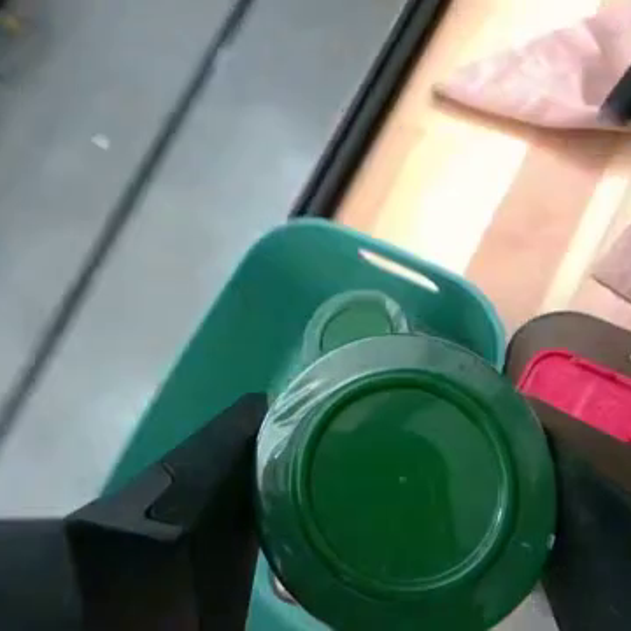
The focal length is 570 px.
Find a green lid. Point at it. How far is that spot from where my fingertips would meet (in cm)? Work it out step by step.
Where the fingertips would meet: at (373, 419), depth ≈ 11.0 cm
Green lid: at (407, 472), depth ≈ 7.7 cm
Forward = object depth - fingertip depth = 7.7 - 11.0 = -3.3 cm
Right of the fingertips ≈ 0.2 cm
Down from the fingertips ≈ 0.2 cm
Distance = sqrt(forward^2 + right^2 + down^2) = sqrt((-3.3)^2 + 0.2^2 + 0.2^2) = 3.3 cm
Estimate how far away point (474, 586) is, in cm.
7.5
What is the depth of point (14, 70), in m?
2.450
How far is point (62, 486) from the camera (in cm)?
162.7
